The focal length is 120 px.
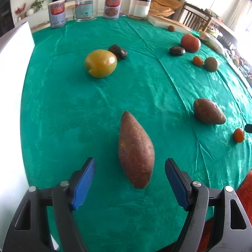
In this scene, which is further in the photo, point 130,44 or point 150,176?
point 130,44

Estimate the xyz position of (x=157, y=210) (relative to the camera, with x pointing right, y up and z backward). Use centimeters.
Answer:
(3.9, -10.8, -12.2)

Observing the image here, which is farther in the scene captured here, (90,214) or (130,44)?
(130,44)

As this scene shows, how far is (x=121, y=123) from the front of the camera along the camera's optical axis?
13.5 centimetres

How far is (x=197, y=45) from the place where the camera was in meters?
0.25

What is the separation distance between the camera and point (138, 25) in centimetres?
31.9

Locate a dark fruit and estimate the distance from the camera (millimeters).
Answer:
(118, 51), 191 millimeters

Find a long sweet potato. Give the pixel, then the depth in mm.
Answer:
(135, 148), 112 mm

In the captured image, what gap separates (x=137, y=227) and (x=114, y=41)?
366mm

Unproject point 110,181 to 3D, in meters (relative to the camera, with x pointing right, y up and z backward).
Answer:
(-0.019, -0.066, -0.131)

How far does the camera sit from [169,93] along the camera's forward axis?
0.645ft

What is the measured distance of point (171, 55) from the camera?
0.838 ft

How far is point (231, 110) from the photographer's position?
219 millimetres

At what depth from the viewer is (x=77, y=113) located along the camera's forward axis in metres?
0.16

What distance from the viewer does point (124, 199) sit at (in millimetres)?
124

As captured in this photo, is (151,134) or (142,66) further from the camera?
(142,66)

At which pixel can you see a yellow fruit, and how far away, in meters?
(100, 63), 0.158 meters

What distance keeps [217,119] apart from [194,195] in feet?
0.52

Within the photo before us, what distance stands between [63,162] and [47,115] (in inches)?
2.94

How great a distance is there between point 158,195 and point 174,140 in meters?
0.08
